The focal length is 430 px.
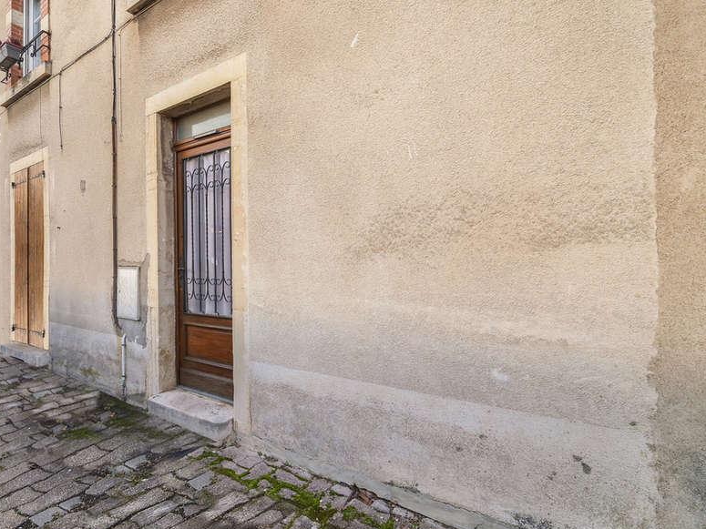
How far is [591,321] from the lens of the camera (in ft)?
6.58

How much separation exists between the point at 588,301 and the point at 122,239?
12.1 feet

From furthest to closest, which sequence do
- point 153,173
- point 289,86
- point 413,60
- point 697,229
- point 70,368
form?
point 70,368
point 153,173
point 289,86
point 413,60
point 697,229

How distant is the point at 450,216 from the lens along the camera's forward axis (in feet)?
7.45

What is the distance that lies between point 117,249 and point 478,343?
3368 millimetres

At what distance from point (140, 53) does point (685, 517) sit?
15.3ft

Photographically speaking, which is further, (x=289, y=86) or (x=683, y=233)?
(x=289, y=86)

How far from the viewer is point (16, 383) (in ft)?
13.7

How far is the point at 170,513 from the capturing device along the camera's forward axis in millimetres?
2208

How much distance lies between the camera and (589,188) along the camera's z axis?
6.57ft

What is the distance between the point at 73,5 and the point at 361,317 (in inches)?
193

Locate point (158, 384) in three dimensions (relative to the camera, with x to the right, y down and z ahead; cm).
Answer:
(-173, 106, 356)

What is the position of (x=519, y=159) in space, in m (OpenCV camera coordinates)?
(0.72, -0.48, 2.12)

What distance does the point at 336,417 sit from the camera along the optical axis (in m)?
2.62

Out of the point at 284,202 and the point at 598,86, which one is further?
the point at 284,202

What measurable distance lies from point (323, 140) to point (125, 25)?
2.78m

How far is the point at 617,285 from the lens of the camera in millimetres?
1966

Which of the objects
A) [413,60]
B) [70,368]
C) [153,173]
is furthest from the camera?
[70,368]

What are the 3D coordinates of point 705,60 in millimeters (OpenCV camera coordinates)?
(1260, -753, 1844)

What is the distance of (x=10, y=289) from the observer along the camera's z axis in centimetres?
544

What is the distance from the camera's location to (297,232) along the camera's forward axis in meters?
2.77

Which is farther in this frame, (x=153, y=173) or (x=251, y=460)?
(x=153, y=173)

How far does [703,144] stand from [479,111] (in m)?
0.82
